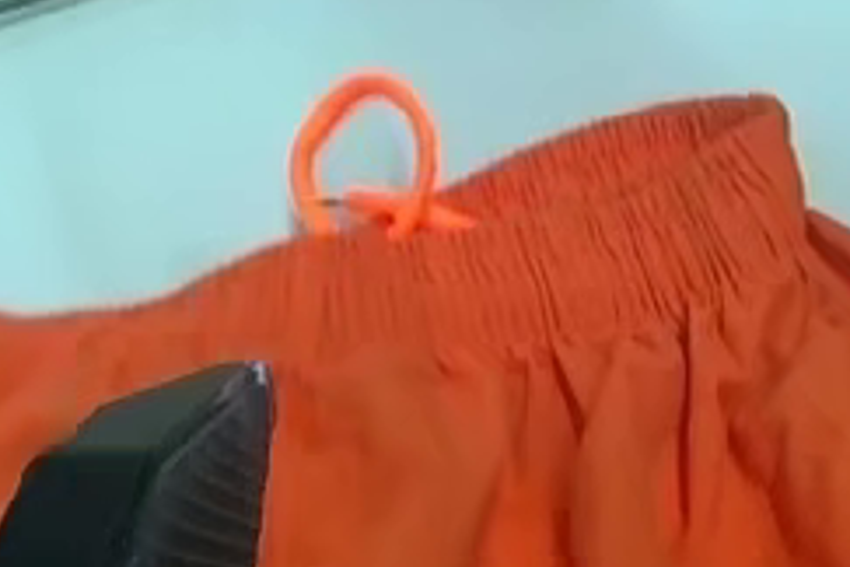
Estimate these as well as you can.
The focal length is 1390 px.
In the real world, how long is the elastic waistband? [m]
0.106

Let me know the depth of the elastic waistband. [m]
0.241

